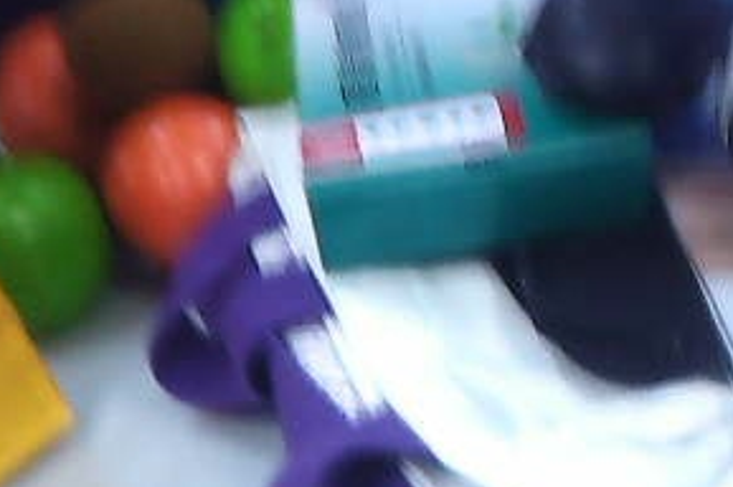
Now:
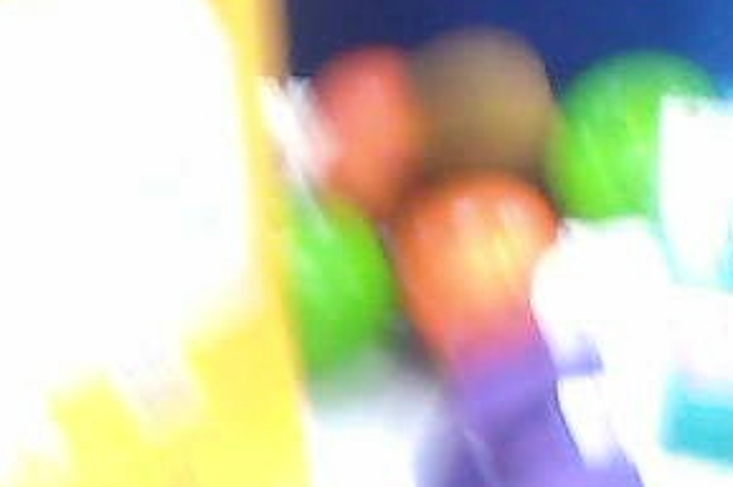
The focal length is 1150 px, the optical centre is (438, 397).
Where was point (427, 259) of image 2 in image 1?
[131, 188]
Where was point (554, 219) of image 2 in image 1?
[231, 116]
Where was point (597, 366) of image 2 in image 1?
[279, 218]
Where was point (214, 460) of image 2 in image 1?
out of view
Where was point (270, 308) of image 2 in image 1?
out of view
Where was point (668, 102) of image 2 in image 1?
out of view
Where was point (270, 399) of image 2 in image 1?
out of view
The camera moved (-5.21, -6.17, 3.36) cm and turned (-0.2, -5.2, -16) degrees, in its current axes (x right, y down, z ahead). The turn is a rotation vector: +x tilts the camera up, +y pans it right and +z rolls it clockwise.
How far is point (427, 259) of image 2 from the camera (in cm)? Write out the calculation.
Same point in image 1: (131, 188)
Lens distortion: small
Corrected for the turn = (131, 188) rotated by (0.2, 5.2, 16) degrees = (307, 127)
Disparity in y = 127 - 259 = -132 px
Pixels from centre = 127 - 397 = -270 px
Depth = (focal length * move down - pixels from centre * move ahead) / disparity = (1150 * (-6.17) - (-270) * 3.36) / (-132) = (-7095.5 - (-907.2)) / (-132) = -6188.3 / (-132) = 46.9 cm
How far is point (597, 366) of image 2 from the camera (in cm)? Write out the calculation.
Same point in image 1: (279, 218)
Lens distortion: small
Corrected for the turn = (279, 218) rotated by (0.2, 5.2, 16) degrees = (438, 193)
Disparity in y = 193 - 366 = -173 px
Pixels from centre = 193 - 397 = -204 px
Depth = (focal length * move down - pixels from centre * move ahead) / disparity = (1150 * (-6.17) - (-204) * 3.36) / (-173) = (-7095.5 - (-685.44)) / (-173) = -6410.06 / (-173) = 37.1 cm
